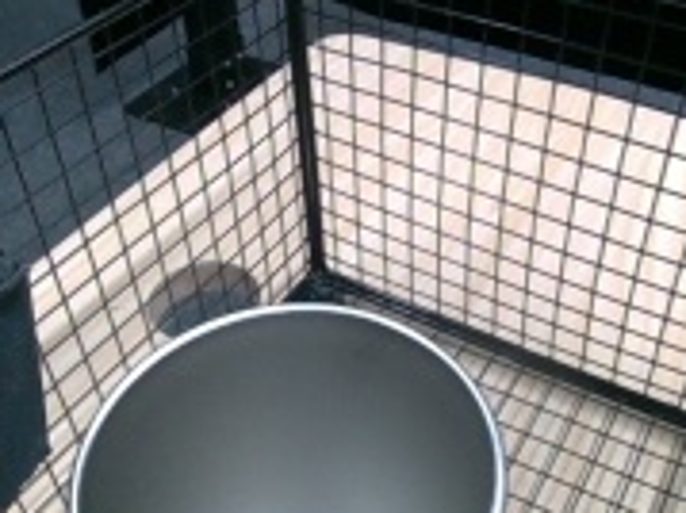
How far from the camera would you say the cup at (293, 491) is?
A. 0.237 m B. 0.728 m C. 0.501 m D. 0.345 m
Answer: A
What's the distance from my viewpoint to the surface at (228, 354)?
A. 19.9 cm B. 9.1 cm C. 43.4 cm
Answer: A
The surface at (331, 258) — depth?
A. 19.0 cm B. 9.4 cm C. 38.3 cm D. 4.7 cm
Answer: C
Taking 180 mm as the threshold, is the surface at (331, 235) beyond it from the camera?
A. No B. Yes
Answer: B
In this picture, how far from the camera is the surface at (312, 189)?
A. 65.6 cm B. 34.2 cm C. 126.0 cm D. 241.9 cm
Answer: B
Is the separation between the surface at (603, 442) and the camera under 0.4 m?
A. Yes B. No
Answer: A
